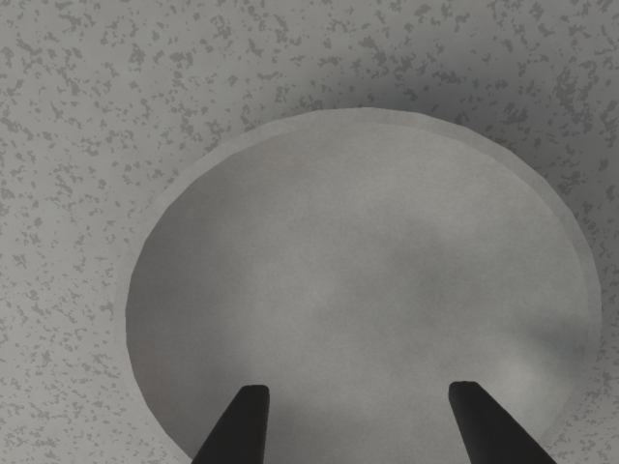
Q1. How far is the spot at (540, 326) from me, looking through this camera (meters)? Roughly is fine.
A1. The spot at (540, 326) sits 0.13 meters from the camera.

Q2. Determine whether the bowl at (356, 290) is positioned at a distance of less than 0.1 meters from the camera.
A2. No.

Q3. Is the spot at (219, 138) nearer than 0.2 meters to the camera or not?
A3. Yes.

